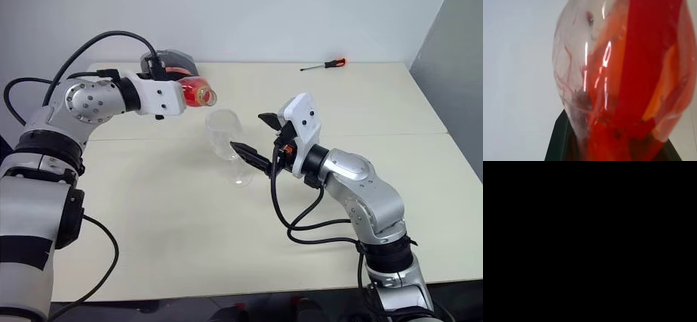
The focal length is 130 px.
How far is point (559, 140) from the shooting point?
0.202 ft

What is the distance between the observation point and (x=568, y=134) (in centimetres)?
6.4
